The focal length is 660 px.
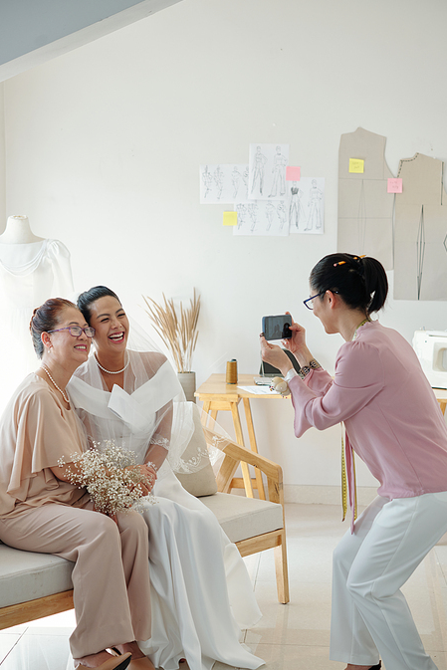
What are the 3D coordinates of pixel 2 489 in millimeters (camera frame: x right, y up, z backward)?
(-770, -538, -2292)

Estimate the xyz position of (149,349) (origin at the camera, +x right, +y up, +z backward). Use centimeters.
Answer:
(-32, -7, -286)

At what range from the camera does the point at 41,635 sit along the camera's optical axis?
2631mm

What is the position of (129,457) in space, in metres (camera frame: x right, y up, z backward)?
(-0.35, -0.46, -2.46)

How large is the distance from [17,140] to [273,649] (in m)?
3.76

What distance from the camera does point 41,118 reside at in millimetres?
4657

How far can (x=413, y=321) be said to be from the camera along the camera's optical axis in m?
4.45

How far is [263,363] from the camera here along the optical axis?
4.35m

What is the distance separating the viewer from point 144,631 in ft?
7.27

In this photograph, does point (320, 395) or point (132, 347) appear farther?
point (132, 347)

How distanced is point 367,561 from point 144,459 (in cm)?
108

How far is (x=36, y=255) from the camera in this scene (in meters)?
3.69

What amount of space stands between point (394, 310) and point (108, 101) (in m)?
2.44

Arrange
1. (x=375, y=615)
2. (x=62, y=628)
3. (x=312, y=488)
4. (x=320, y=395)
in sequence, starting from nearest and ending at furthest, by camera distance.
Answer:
1. (x=375, y=615)
2. (x=320, y=395)
3. (x=62, y=628)
4. (x=312, y=488)

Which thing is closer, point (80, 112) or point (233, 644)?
point (233, 644)

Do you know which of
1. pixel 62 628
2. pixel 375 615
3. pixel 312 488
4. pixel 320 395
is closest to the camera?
pixel 375 615

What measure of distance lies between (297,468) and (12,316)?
2.20 m

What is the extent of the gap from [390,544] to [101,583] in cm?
93

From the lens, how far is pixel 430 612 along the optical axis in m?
2.83

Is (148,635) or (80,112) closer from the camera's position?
(148,635)

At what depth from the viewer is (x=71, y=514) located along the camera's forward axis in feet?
7.27

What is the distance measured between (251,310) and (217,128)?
1.25 meters

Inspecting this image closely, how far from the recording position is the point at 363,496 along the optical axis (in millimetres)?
4519
